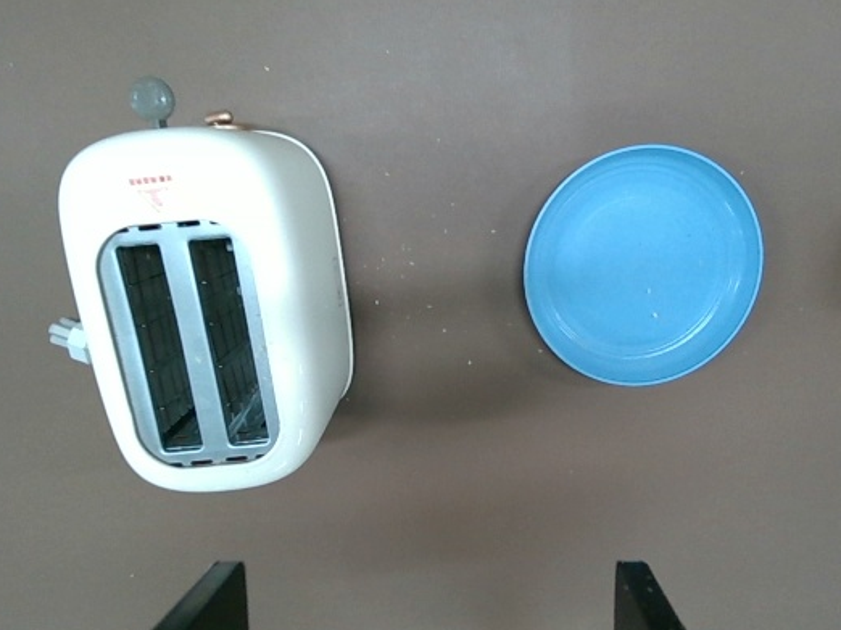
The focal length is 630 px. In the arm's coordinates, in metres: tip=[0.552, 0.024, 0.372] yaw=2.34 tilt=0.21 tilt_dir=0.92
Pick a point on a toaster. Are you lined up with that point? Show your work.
Toaster: pixel (211, 331)
Where the gripper would land: (445, 281)
Error right in the picture ≈ -0.142 m
Error up in the picture ≈ 0.003 m
Picture right, in the arm's axes = (cos(yaw), sin(yaw)) = (cos(2.34), sin(2.34)) = (-0.696, 0.718)
Picture up, in the arm's axes = (-sin(yaw), cos(yaw)) = (-0.718, -0.696)
Move = error right × picture right + error up × picture up = -0.142 × (-0.696, 0.718) + 0.003 × (-0.718, -0.696) = (0.097, -0.104) m
New position = tip + move = (0.552, 0.024) + (0.097, -0.104) = (0.649, -0.080) m
Distance to move = √(0.097² + (-0.104)²) = 0.142 m
Lined up (within 0.02 m)? 0.142 ≥ 0.02, so no
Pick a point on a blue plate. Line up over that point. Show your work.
Blue plate: pixel (645, 258)
Where the gripper would land: (445, 281)
Error right in the picture ≈ 0.169 m
Error up in the picture ≈ 0.016 m
Picture right, in the arm's axes = (cos(yaw), sin(yaw)) = (cos(2.34), sin(2.34)) = (-0.696, 0.718)
Picture up, in the arm's axes = (-sin(yaw), cos(yaw)) = (-0.718, -0.696)
Move = error right × picture right + error up × picture up = 0.169 × (-0.696, 0.718) + 0.016 × (-0.718, -0.696) = (-0.129, 0.110) m
New position = tip + move = (0.552, 0.024) + (-0.129, 0.110) = (0.423, 0.134) m
Distance to move = √((-0.129)² + 0.110²) = 0.170 m
Lined up before the move (within 0.02 m)? 0.170 ≥ 0.02, so no
